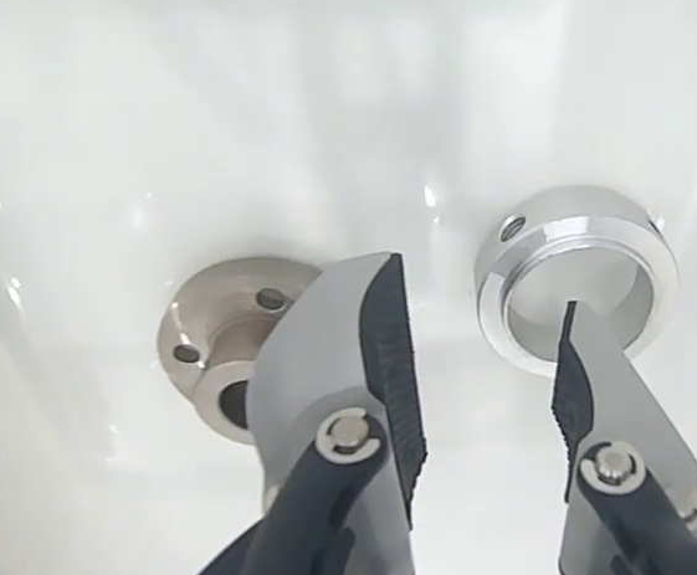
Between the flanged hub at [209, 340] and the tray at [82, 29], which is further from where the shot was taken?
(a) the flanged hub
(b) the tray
(a) the flanged hub
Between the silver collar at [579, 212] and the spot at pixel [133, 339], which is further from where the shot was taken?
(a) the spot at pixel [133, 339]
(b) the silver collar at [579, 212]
(a) the spot at pixel [133, 339]
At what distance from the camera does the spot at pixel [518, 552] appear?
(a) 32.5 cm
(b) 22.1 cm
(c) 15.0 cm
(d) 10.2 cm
(b) 22.1 cm
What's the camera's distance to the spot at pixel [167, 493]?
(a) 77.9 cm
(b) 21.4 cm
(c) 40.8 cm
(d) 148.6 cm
(b) 21.4 cm
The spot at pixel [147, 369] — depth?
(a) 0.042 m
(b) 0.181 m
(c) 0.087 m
(b) 0.181 m
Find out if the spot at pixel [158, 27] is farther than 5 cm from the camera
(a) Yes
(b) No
(a) Yes
